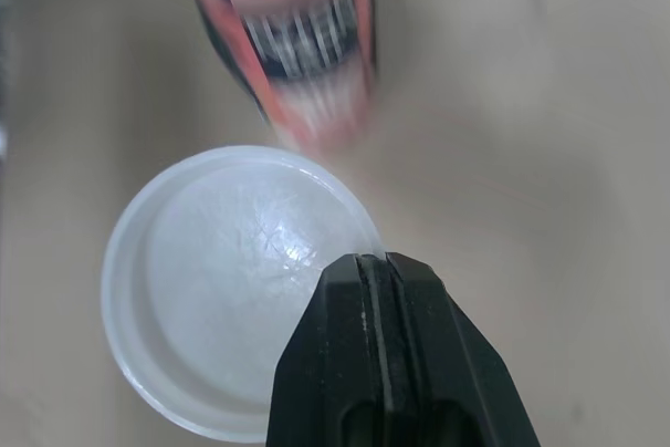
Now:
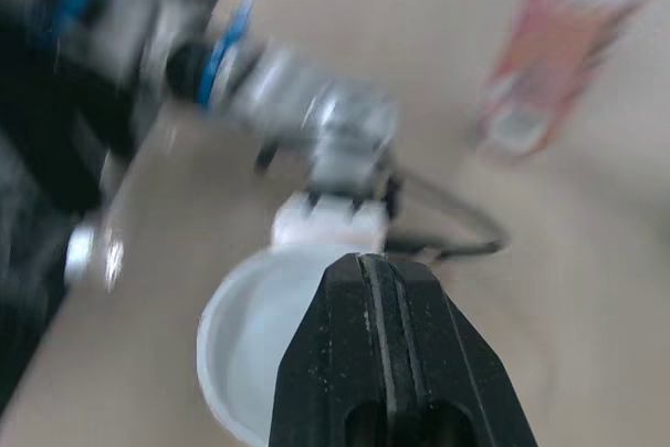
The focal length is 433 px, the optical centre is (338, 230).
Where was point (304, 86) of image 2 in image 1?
out of view
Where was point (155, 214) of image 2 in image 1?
[39, 4]
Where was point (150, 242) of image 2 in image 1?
[48, 31]
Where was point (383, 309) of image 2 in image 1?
on the gripper
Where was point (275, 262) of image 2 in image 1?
moved
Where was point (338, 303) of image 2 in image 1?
on the gripper
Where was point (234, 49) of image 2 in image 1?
out of view
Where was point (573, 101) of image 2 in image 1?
out of view
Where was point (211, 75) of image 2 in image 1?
out of view
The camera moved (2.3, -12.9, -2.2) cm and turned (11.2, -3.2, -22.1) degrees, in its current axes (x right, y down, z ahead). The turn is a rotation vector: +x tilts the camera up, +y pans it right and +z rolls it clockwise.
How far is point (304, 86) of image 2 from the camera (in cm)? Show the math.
Match in image 1: out of view, so can't triangulate
Estimated depth ≈ 27.1 cm
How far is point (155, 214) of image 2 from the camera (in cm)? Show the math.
Match in image 1: (39, 4)
Lens distortion: small
Without the rotation = (39, 4) rotated by (-11.2, 3.2, 22.1) degrees = (176, 29)
Parallax in y = 29 − 214 = -185 px
Pixels from centre = 29 − 230 = -201 px
Depth = (focal length × move down − pixels from centre × move ahead) ÷ parallax = (433 × (-12.9) − (-201) × (-2.2)) ÷ (-185) = (-5585.7 − 442.2) ÷ (-185) = -6027.9 ÷ (-185) = 32.6 cm
